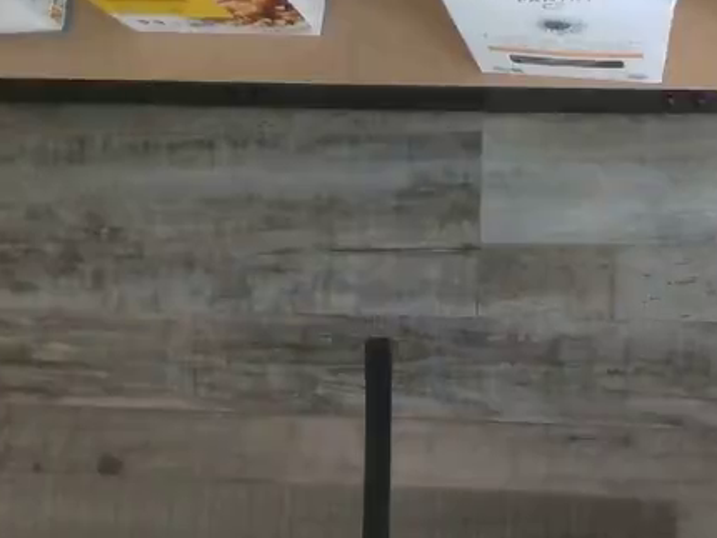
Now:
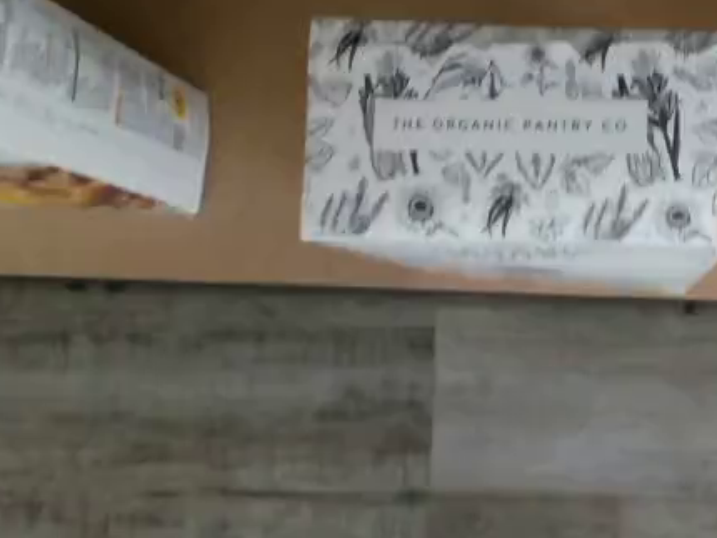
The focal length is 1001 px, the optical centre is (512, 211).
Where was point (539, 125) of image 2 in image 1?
out of view
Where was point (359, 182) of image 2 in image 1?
out of view
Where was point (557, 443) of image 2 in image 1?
[571, 210]
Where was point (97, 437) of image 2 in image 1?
[236, 213]
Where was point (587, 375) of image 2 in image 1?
[592, 163]
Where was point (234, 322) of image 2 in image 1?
[335, 131]
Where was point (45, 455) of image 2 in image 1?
[197, 227]
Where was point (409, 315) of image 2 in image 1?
[463, 124]
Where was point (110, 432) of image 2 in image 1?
[246, 210]
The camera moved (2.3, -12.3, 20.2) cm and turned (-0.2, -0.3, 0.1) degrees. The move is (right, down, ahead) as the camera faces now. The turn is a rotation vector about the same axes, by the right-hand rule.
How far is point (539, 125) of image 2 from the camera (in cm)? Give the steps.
In image 1: out of view, so can't triangulate
Estimated depth ~ 27.3 cm
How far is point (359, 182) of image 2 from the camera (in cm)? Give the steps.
In image 1: out of view, so can't triangulate
Estimated depth ~ 28.2 cm
